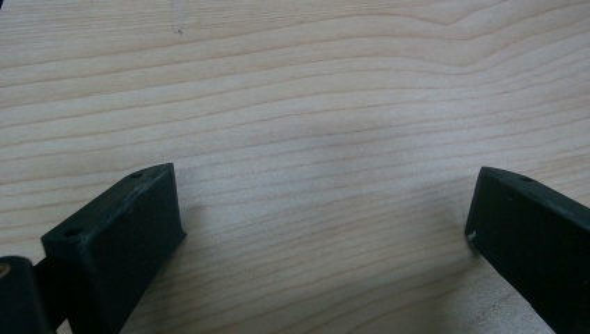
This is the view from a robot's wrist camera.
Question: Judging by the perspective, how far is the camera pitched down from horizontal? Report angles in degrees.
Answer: Approximately 66 degrees.

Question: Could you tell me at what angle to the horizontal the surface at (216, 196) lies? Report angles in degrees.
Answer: Approximately 0 degrees.

